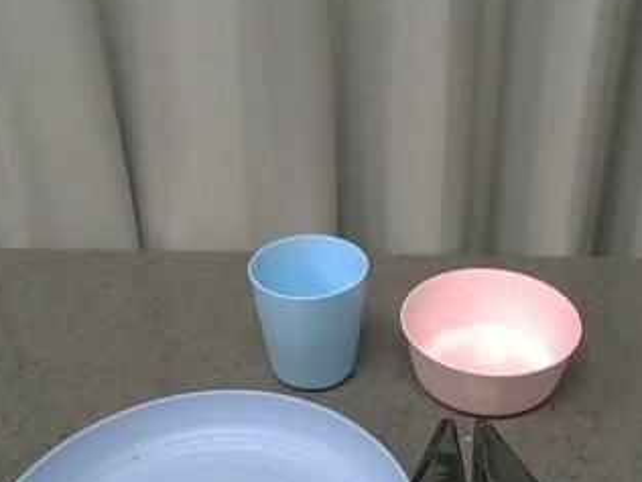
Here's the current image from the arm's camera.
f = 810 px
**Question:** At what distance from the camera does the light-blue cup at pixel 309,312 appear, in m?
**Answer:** Roughly 0.496 m.

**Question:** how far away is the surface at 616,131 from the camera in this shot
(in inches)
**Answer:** Roughly 26.3 in.

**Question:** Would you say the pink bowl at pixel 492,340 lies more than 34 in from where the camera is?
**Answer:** No.

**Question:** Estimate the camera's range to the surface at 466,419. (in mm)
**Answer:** Roughly 508 mm.

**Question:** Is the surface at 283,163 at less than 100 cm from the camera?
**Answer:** Yes.

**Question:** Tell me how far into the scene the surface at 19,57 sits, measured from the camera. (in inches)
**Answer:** Roughly 24.3 in.

